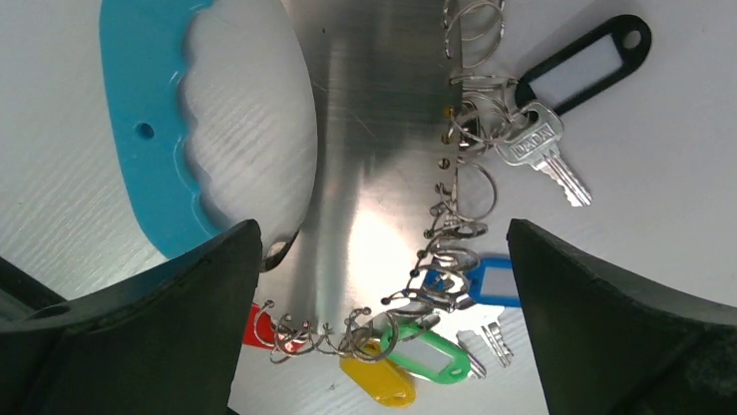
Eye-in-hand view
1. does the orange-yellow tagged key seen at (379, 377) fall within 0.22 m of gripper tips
yep
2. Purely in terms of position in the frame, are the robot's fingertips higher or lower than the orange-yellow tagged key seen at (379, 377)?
higher
